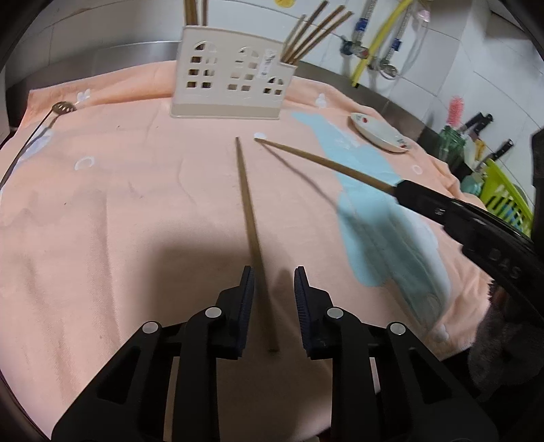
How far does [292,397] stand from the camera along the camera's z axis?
8.7 cm

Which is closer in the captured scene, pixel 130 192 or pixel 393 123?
pixel 130 192

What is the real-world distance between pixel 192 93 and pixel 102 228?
226mm

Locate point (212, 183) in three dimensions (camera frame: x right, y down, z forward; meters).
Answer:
(-0.057, -0.034, 0.186)

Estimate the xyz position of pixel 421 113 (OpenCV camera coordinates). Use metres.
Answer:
(0.473, -0.342, 0.485)

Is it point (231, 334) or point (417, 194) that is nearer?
point (231, 334)

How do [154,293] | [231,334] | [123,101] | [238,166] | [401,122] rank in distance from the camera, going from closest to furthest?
[231,334]
[154,293]
[238,166]
[123,101]
[401,122]

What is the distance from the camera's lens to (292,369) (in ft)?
0.33

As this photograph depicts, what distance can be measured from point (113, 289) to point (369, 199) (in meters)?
0.28

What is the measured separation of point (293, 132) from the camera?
0.33m

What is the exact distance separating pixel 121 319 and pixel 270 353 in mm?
90

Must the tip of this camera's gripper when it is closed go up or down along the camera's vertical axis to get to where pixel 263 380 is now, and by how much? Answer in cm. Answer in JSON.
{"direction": "down", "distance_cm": 5.5}

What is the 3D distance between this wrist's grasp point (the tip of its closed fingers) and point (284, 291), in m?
0.02

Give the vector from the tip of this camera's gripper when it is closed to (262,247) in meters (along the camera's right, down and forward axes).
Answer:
(-0.008, -0.015, 0.024)

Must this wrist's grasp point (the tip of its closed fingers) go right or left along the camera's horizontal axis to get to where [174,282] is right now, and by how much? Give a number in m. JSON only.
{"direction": "left", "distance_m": 0.061}

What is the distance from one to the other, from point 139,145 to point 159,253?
0.15 meters

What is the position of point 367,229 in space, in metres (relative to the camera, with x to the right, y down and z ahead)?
(0.100, 0.010, 0.209)

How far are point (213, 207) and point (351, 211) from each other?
14.7 centimetres

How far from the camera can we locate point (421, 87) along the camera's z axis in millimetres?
447

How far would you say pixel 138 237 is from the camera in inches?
4.95

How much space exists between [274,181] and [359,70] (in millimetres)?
509

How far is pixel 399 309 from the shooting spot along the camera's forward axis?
0.15m

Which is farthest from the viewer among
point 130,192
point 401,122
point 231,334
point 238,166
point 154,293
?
point 401,122

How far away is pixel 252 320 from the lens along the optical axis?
0.12m

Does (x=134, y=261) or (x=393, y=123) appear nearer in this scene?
(x=134, y=261)

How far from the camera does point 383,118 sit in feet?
1.74

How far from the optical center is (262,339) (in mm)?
109
